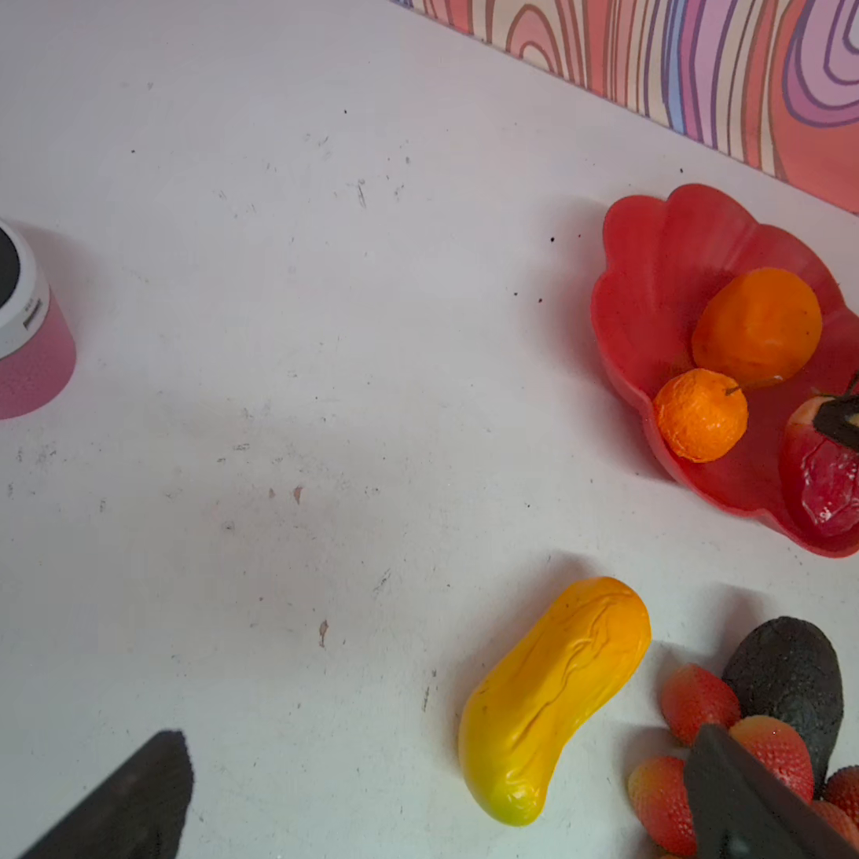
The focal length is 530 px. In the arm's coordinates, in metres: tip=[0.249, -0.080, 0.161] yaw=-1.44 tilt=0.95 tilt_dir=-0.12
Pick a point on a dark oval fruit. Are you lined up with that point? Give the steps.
Dark oval fruit: pixel (783, 679)
Where the gripper would land if it went straight down: (303, 746)
Gap right in the picture ≈ 0.227 m
Gap up in the picture ≈ 0.026 m
Picture right, in the arm's axes = (cos(yaw), sin(yaw)) = (cos(-1.44), sin(-1.44)) = (0.130, -0.991)
Picture up, in the arm's axes = (-sin(yaw), cos(yaw)) = (0.991, 0.130)
Move = gap right * picture right + gap up * picture up = 0.227 * (0.130, -0.991) + 0.026 * (0.991, 0.130) = (0.055, -0.222) m
Target = tip + move = (0.249, -0.080) + (0.055, -0.222) = (0.304, -0.302) m
Length of the move = sqrt(0.055^2 + (-0.222)^2) = 0.229 m
Lined up (within 0.02 m)? 0.229 >= 0.02, so no
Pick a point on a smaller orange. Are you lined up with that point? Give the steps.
Smaller orange: pixel (700, 401)
Where the gripper would land if it went straight down: (303, 746)
Gap right in the picture ≈ 0.214 m
Gap up in the picture ≈ 0.174 m
Picture right, in the arm's axes = (cos(yaw), sin(yaw)) = (cos(-1.44), sin(-1.44)) = (0.130, -0.991)
Picture up, in the arm's axes = (-sin(yaw), cos(yaw)) = (0.991, 0.130)
Move = gap right * picture right + gap up * picture up = 0.214 * (0.130, -0.991) + 0.174 * (0.991, 0.130) = (0.200, -0.189) m
Target = tip + move = (0.249, -0.080) + (0.200, -0.189) = (0.449, -0.269) m
Length of the move = sqrt(0.200^2 + (-0.189)^2) = 0.275 m
Lined up (within 0.02 m)? 0.275 >= 0.02, so no
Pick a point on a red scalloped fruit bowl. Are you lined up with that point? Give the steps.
Red scalloped fruit bowl: pixel (679, 244)
Where the gripper would land if it went straight down: (303, 746)
Gap right in the picture ≈ 0.236 m
Gap up in the picture ≈ 0.305 m
Picture right, in the arm's axes = (cos(yaw), sin(yaw)) = (cos(-1.44), sin(-1.44)) = (0.130, -0.991)
Picture up, in the arm's axes = (-sin(yaw), cos(yaw)) = (0.991, 0.130)
Move = gap right * picture right + gap up * picture up = 0.236 * (0.130, -0.991) + 0.305 * (0.991, 0.130) = (0.333, -0.194) m
Target = tip + move = (0.249, -0.080) + (0.333, -0.194) = (0.582, -0.274) m
Length of the move = sqrt(0.333^2 + (-0.194)^2) = 0.385 m
Lined up (within 0.02 m)? 0.385 >= 0.02, so no
